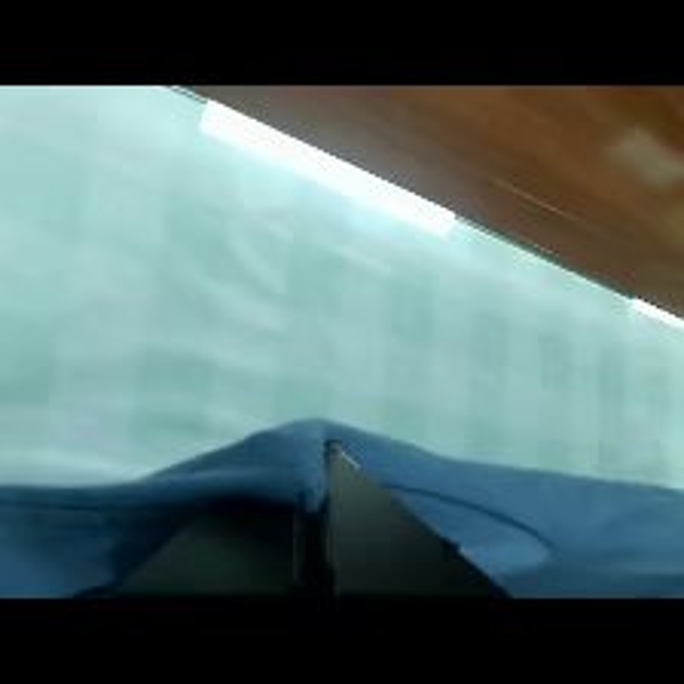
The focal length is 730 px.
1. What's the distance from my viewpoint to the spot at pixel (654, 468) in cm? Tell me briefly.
Its depth is about 61.3 cm.
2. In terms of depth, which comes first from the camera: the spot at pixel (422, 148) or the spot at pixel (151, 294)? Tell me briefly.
Looks like the spot at pixel (151, 294).
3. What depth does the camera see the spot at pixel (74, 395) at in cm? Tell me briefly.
32.4 cm or so.
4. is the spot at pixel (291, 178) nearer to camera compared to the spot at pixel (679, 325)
yes
